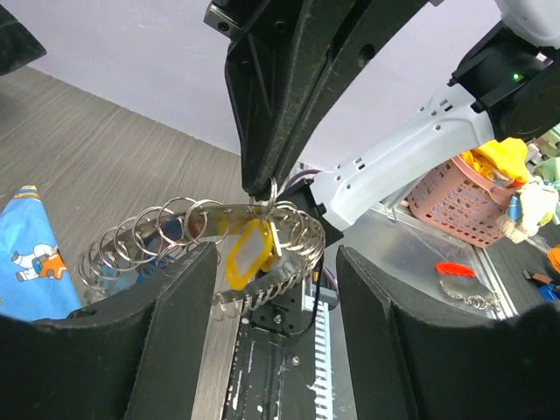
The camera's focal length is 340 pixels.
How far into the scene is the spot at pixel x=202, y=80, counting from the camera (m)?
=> Roughly 0.648m from the viewpoint.
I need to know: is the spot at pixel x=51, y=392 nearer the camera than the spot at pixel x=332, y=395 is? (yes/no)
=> yes
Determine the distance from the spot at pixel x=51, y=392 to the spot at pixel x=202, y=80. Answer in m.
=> Estimated: 0.670m.
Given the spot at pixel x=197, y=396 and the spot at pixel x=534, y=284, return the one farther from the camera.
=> My answer is the spot at pixel x=534, y=284.
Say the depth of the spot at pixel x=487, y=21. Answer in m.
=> Its depth is about 0.556m.
